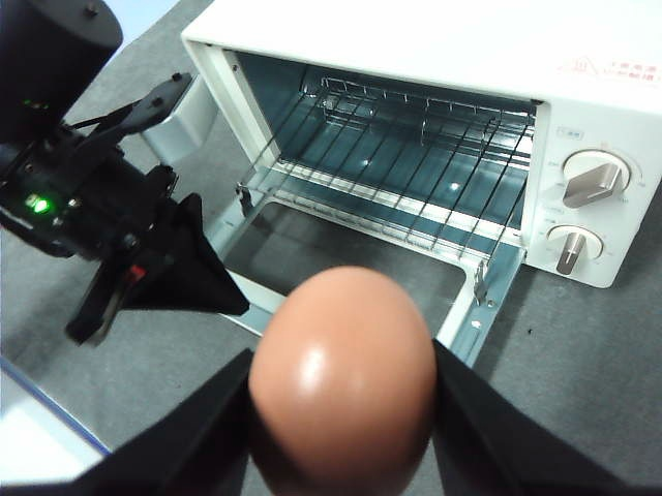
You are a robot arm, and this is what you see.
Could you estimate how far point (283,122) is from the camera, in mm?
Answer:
About 491 millimeters.
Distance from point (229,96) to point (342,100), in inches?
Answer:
My estimate is 6.0 inches.
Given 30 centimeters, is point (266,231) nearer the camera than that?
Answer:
no
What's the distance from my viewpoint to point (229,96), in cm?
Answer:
Maybe 43.3 centimeters.
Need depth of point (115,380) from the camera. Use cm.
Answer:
The depth is 45.4 centimeters.
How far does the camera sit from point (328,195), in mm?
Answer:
I'd estimate 479 millimeters.
